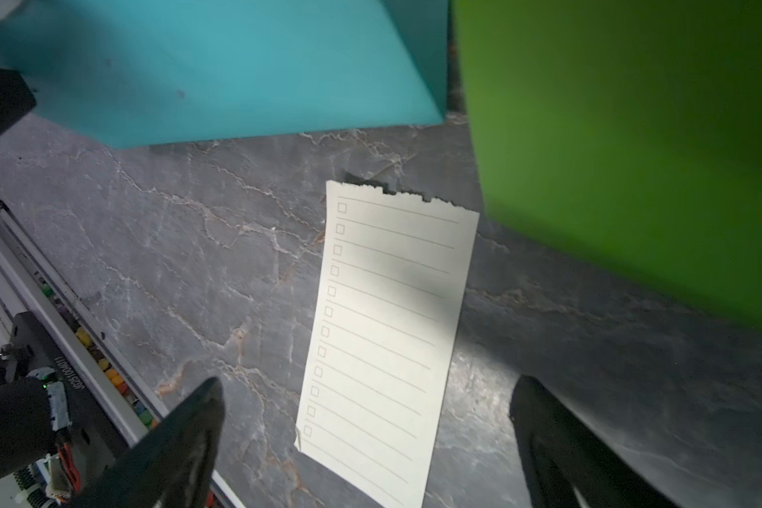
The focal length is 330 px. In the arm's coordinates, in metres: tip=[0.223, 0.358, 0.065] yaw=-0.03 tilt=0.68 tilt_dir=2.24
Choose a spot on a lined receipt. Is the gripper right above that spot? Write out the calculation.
Lined receipt: at (399, 242)
Going straight down, the gripper lands at: (427, 341)
Error right in the picture: about -0.012 m
Error up in the picture: about 0.040 m
Picture right, in the arm's axes = (cos(yaw), sin(yaw)) = (cos(-0.03), sin(-0.03)) = (1.000, -0.030)
Picture up, in the arm's axes = (-sin(yaw), cos(yaw)) = (0.030, 1.000)
Move = error right * picture right + error up * picture up = -0.012 * (1.000, -0.030) + 0.040 * (0.030, 1.000) = (-0.011, 0.040) m
New position = tip + move = (0.223, 0.358) + (-0.011, 0.040) = (0.212, 0.398) m
Length of the move = sqrt((-0.011)^2 + 0.040^2) = 0.041 m
Lined up (within 0.02 m)? 0.041 >= 0.02, so no
